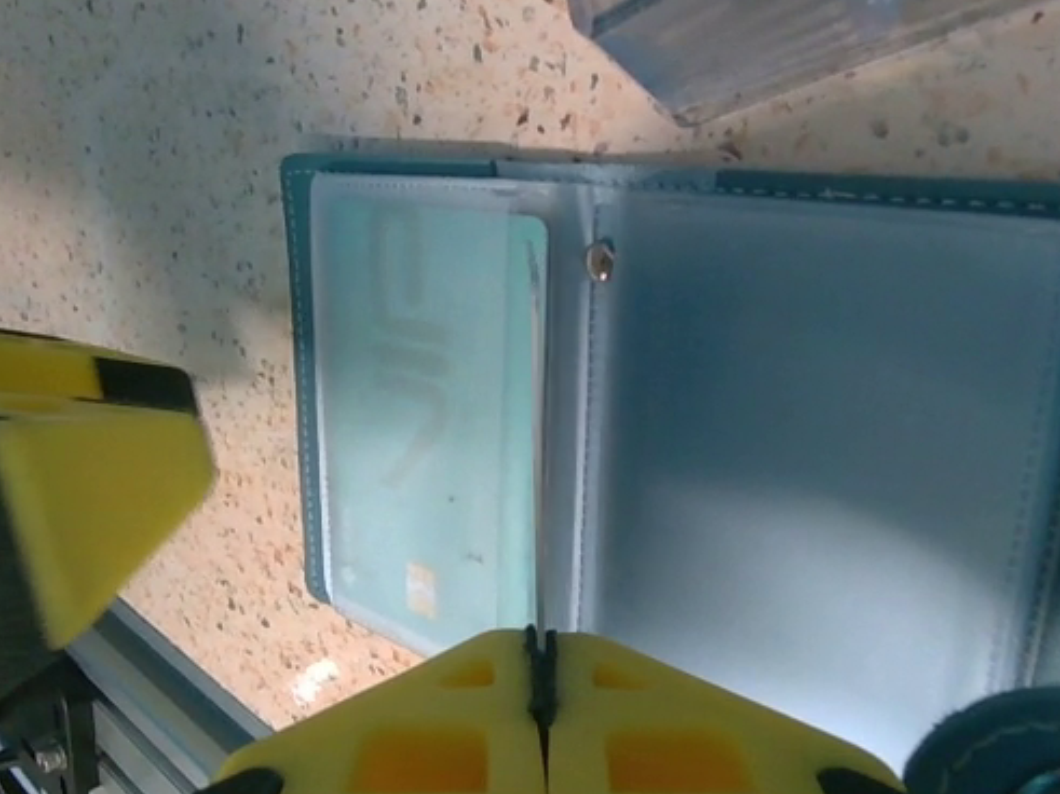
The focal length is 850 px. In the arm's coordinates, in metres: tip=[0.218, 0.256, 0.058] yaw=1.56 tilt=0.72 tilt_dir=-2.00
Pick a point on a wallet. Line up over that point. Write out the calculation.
Wallet: at (825, 441)
Going straight down, the gripper lands at: (722, 555)
Gap right in the picture ~ 0.015 m
Gap up in the picture ~ 0.019 m
Picture right, in the arm's axes = (cos(yaw), sin(yaw)) = (cos(1.56), sin(1.56)) = (0.011, 1.000)
Picture up, in the arm's axes = (-sin(yaw), cos(yaw)) = (-1.000, 0.011)
Move = gap right * picture right + gap up * picture up = 0.015 * (0.011, 1.000) + 0.019 * (-1.000, 0.011) = (-0.019, 0.015) m
Goal = tip + move = (0.218, 0.256) + (-0.019, 0.015) = (0.199, 0.271) m
Length of the move = sqrt((-0.019)**2 + 0.015**2) = 0.024 m
Lined up already (within 0.02 m)? 0.024 >= 0.02, so no
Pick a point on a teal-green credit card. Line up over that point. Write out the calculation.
Teal-green credit card: at (428, 290)
Going straight down, the gripper lands at: (722, 555)
Gap right in the picture ~ -0.058 m
Gap up in the picture ~ 0.035 m
Picture right, in the arm's axes = (cos(yaw), sin(yaw)) = (cos(1.56), sin(1.56)) = (0.011, 1.000)
Picture up, in the arm's axes = (-sin(yaw), cos(yaw)) = (-1.000, 0.011)
Move = gap right * picture right + gap up * picture up = -0.058 * (0.011, 1.000) + 0.035 * (-1.000, 0.011) = (-0.036, -0.058) m
Goal = tip + move = (0.218, 0.256) + (-0.036, -0.058) = (0.182, 0.198) m
Length of the move = sqrt((-0.036)**2 + (-0.058)**2) = 0.068 m
Lined up already (within 0.02 m)? 0.068 >= 0.02, so no
